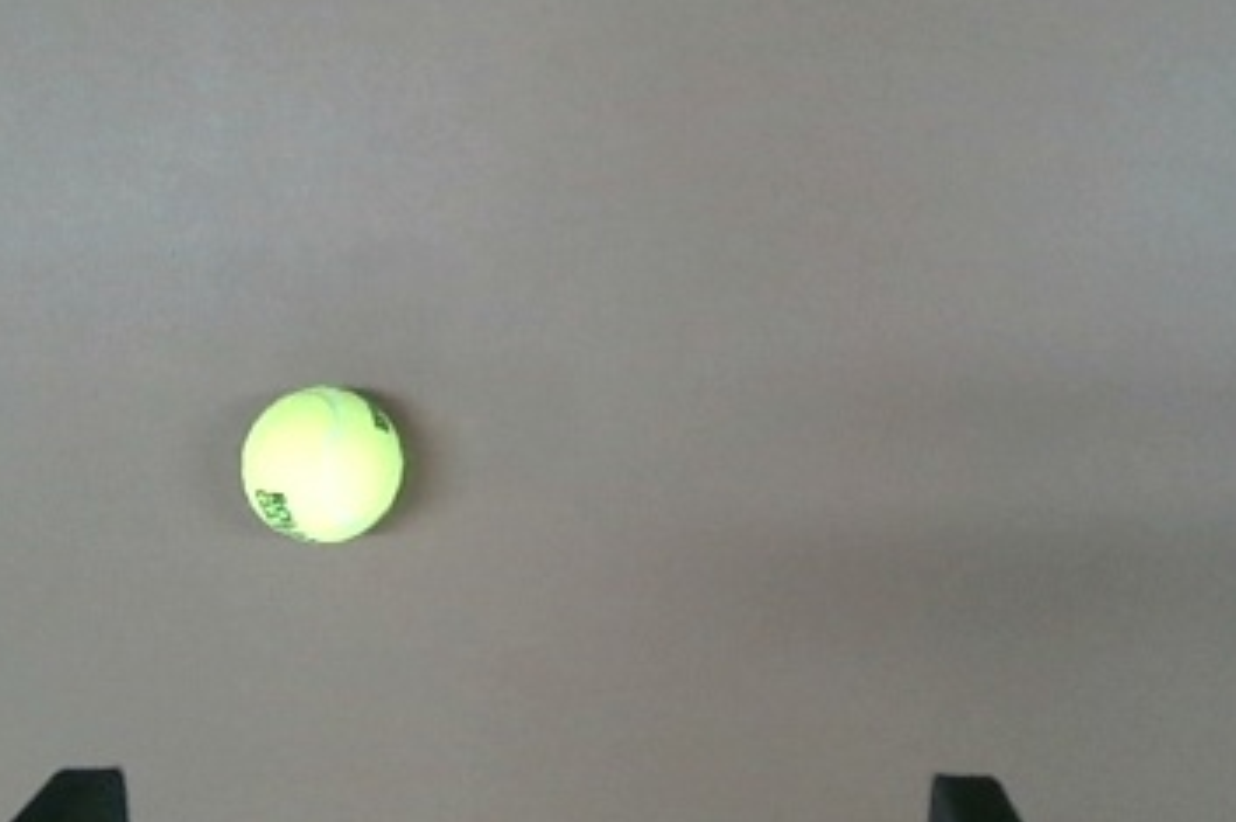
From the image, the width of the tennis ball at (327, 463) is estimated at 6.6 centimeters.
